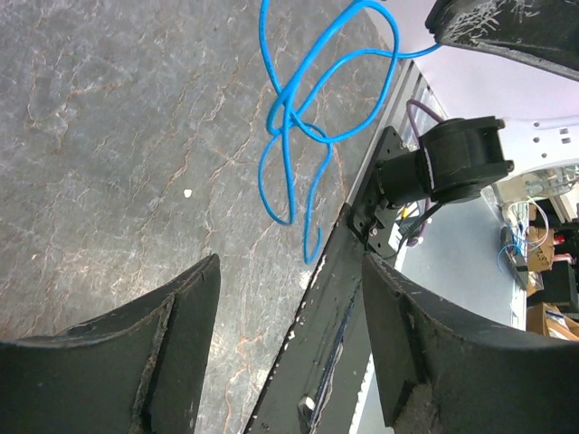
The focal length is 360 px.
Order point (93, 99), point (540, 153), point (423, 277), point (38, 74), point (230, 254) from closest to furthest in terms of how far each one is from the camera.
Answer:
point (38, 74) → point (93, 99) → point (230, 254) → point (540, 153) → point (423, 277)

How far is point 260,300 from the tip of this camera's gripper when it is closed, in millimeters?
176

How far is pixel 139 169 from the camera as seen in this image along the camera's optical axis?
264 millimetres

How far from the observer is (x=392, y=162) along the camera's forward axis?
447mm

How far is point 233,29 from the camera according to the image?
0.358 meters

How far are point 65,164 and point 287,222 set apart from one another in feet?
0.633

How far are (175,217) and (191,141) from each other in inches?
2.70

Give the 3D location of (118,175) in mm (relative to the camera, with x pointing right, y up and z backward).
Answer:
(-126, 30, -253)

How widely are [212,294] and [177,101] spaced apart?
219mm

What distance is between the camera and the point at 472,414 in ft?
0.204

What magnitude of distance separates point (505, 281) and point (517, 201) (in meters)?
0.185

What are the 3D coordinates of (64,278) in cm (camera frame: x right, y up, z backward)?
(-14.3, -3.8, -21.8)

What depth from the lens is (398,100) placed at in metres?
0.576

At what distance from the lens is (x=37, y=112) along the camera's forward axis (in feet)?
0.742

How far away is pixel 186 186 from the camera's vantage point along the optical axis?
28.8cm

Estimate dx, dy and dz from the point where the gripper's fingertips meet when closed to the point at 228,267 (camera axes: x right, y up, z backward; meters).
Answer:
(-0.054, -0.022, -0.150)

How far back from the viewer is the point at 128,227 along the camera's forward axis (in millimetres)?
250

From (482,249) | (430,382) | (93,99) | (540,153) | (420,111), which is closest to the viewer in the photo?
(430,382)

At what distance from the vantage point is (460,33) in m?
0.124

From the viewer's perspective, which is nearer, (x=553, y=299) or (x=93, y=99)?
(x=93, y=99)

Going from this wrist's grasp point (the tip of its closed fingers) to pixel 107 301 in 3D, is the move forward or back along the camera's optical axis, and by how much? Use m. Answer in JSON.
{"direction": "forward", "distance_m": 0.082}

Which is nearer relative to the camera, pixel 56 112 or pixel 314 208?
pixel 56 112

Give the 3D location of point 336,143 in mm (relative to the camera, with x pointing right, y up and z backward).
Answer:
(51, 92, -437)

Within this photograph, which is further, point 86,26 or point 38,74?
point 86,26

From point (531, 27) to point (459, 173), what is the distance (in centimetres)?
26.0

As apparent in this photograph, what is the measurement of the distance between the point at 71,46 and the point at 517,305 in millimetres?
877

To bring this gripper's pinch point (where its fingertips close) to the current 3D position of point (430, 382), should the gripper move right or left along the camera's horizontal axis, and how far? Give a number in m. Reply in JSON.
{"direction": "right", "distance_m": 0.031}
